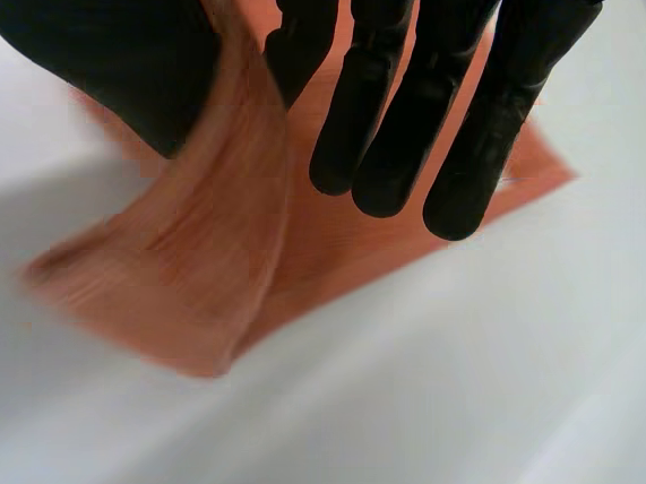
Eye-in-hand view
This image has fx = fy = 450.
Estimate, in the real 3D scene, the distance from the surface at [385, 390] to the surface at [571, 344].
0.165 m.
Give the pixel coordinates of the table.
[436, 390]
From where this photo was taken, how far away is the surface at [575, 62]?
0.427 m.
